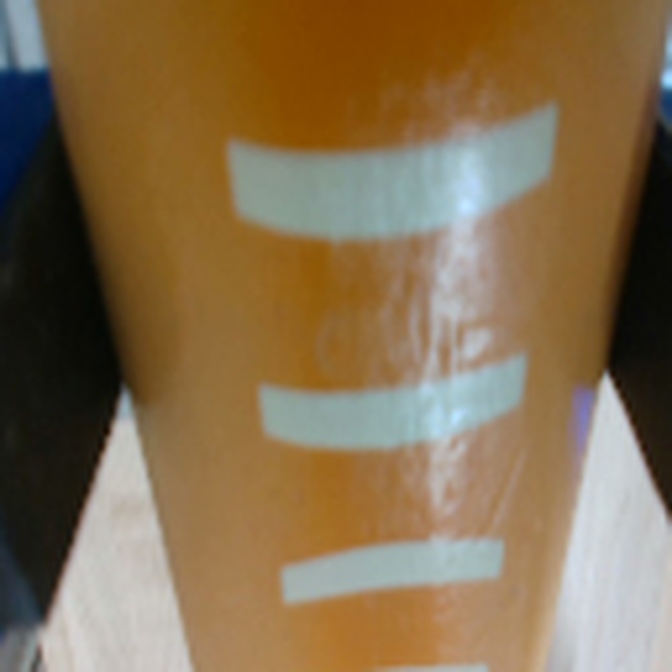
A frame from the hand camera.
The distance from the camera to pixel <637, 559> is 345 mm.
Pixel <601, 637> lies at a distance from pixel <118, 622> of about 256 mm.
The camera's distance to pixel <97, 559> comes out to 284 mm.
Weighing pixel <569, 601> against pixel <118, 622> for camera distance, the nearer is pixel <118, 622>.
